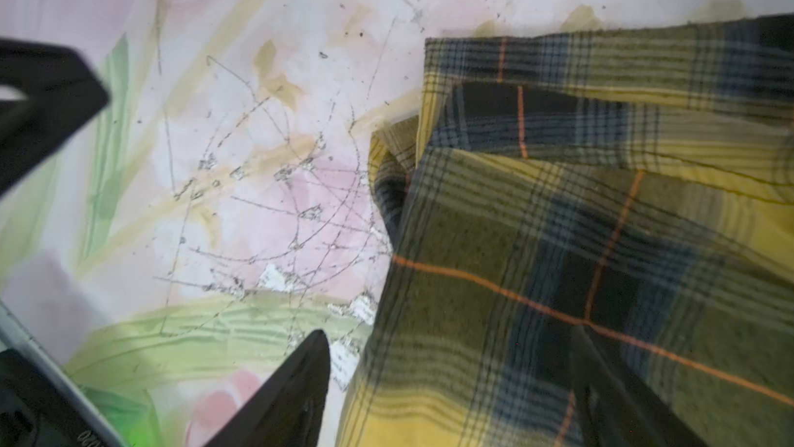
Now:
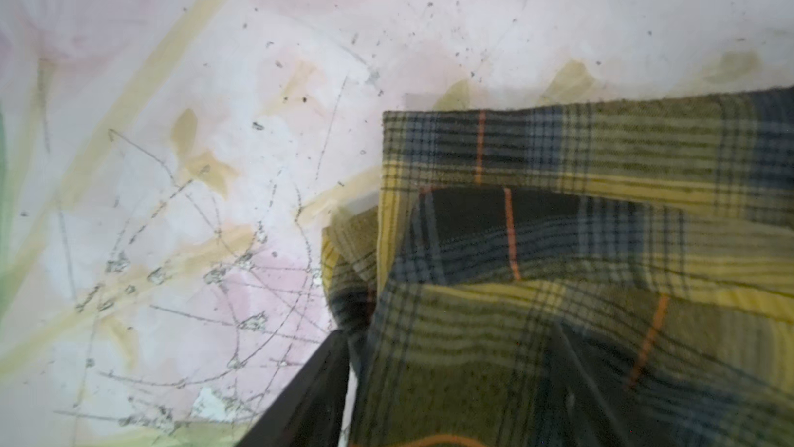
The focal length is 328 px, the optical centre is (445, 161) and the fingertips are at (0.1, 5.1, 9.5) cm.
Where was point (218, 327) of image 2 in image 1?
[283, 215]
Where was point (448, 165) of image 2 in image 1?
[475, 77]
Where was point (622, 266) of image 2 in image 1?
[609, 153]
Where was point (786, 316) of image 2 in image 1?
[736, 189]
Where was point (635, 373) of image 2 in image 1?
[615, 236]
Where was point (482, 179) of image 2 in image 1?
[502, 83]
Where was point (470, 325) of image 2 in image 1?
[486, 185]
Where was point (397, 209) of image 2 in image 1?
[433, 106]
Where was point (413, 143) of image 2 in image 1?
[448, 60]
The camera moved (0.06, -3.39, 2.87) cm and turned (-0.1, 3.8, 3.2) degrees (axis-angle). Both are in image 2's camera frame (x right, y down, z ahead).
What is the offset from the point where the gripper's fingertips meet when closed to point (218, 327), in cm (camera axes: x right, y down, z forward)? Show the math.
In image 1: (283, 215)
Lens distortion: small
Without the rotation = (283, 215) rotated by (0.1, -3.8, -3.2) degrees = (258, 226)
Shift in y = 226 - 327 = -101 px
Pixels from centre = 226 - 161 = 65 px
Depth = (focal length * move down - pixels from centre * move ahead) / shift = (328 * (-3.39) - 65 * 2.87) / (-101) = (-1111.92 - 186.55) / (-101) = -1298.47 / (-101) = 12.9 cm
Right of the camera ≈ -8.9 cm
Down from the camera ≈ 6.1 cm
Offset = (right, down, depth) - fingertips = (-8.9, 6.1, 12.9) - (0.1, 5.1, 9.5) = (-9.0, 1.0, 3.4) cm
If I closed now, would that point be between the fingertips? no
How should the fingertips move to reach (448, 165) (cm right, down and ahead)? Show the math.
In image 1: (475, 77)
Lens distortion: small
Without the rotation = (475, 77) rotated by (0.1, -3.8, -3.2) degrees = (448, 76)
Shift in y = 76 - 165 = -89 px
Pixels from centre = 76 - 161 = -85 px
Depth = (focal length * move down - pixels from centre * move ahead) / shift = (328 * (-3.39) - (-85) * 2.87) / (-89) = (-1111.92 - (-243.95)) / (-89) = -867.97 / (-89) = 9.8 cm
Right of the camera = (x - centre x) * depth / focal length = (448 - 445) * 9.8 / 328 = 0.1 cm
Down from the camera = (y - centre y) * depth / focal length = (165 - 161) * 9.8 / 328 = 0.1 cm
Offset = (right, down, depth) - fingertips = (0.1, 0.1, 9.8) - (0.1, 5.1, 9.5) = (0.0, -5.0, 0.3) cm
If I closed now, would that point be between the fingertips? no
